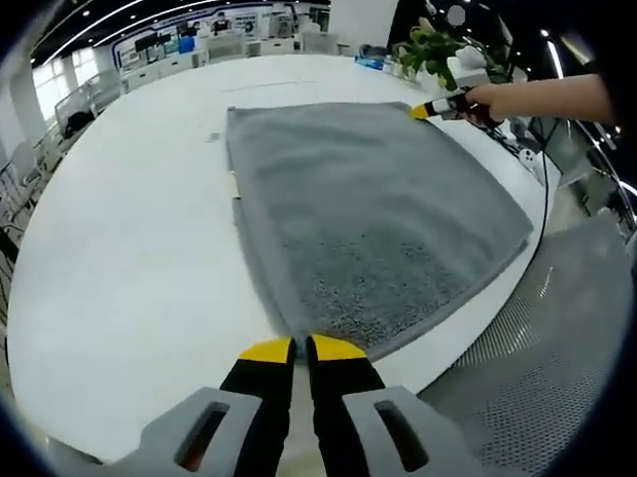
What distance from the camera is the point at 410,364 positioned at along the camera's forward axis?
122mm

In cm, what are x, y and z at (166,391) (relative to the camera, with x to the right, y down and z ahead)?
(-10.0, 10.2, 9.1)

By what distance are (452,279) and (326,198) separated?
0.127m

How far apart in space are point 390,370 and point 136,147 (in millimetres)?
436

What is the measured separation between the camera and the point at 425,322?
0.133 meters

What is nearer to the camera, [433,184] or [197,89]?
[433,184]

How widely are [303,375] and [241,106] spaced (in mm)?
404

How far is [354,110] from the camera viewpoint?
32.0 centimetres

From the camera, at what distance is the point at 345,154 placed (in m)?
0.225

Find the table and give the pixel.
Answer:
[122,256]

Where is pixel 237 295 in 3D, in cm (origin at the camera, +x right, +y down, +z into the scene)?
(-5.6, 3.9, 13.9)

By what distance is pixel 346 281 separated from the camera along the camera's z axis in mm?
145

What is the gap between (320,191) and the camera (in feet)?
0.619

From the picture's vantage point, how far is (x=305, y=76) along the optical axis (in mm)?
483

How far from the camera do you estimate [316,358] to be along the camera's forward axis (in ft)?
0.284

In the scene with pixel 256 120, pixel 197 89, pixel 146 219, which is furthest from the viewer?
pixel 197 89

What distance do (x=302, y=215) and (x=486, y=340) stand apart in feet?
0.633

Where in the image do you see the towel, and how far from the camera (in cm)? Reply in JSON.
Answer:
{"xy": [370, 216], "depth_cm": 17.6}
